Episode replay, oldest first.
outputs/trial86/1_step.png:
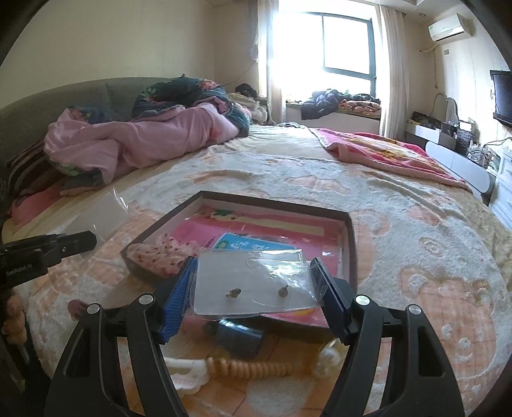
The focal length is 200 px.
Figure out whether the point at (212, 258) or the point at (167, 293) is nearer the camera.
The point at (167, 293)
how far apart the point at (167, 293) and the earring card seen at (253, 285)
4.3 cm
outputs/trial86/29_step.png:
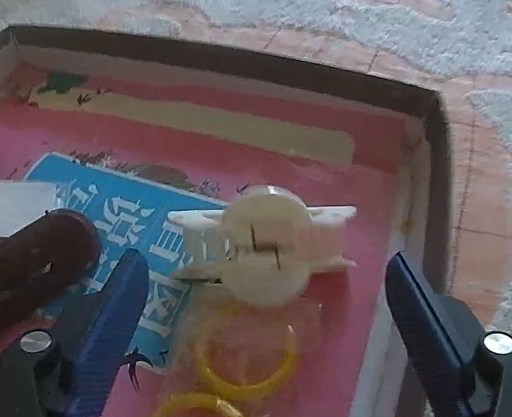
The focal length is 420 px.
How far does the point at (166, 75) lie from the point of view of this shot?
24.4 cm
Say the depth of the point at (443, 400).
7.4 cm
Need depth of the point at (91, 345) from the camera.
7.9 cm
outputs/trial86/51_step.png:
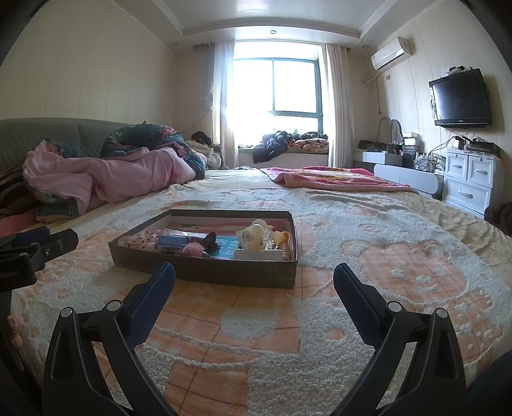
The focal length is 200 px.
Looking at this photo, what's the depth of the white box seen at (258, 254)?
25.3 cm
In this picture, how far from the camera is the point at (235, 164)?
279.1 cm
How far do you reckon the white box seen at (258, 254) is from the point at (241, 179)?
99.3 cm
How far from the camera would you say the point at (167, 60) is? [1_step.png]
153.4 cm
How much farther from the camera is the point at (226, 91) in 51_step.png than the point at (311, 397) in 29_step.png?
234.1 cm
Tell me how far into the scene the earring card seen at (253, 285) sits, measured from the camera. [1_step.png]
9.4 cm
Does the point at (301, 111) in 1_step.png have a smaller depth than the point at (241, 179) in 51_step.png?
No
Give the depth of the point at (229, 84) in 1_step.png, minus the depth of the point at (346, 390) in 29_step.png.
232.8 cm
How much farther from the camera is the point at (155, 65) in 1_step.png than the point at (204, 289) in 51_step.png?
119.7 cm
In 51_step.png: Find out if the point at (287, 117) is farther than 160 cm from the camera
Yes
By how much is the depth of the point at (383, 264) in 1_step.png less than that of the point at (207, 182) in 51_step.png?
93.6 cm
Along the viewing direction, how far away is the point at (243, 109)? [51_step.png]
320.1 cm
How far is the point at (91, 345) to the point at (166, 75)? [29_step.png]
19.9 cm
